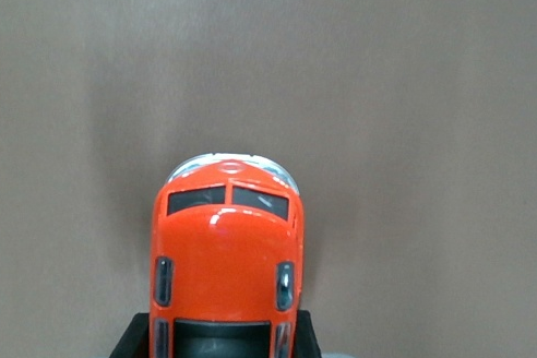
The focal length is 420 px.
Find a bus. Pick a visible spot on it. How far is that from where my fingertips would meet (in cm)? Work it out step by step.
Where the fingertips would meet: pixel (222, 333), depth ~ 16.4 cm
Bus: pixel (227, 231), depth ~ 12.0 cm
Forward = object depth - fingertip depth = 12.0 - 16.4 = -4.4 cm
Right of the fingertips ~ 0.4 cm
Down from the fingertips ~ -4.6 cm
Straight-line distance = sqrt(forward**2 + right**2 + down**2) = sqrt((-4.4)**2 + 0.4**2 + (-4.6)**2) = 6.4 cm
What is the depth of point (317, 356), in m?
0.126
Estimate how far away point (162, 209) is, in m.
0.125
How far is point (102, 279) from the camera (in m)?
0.159
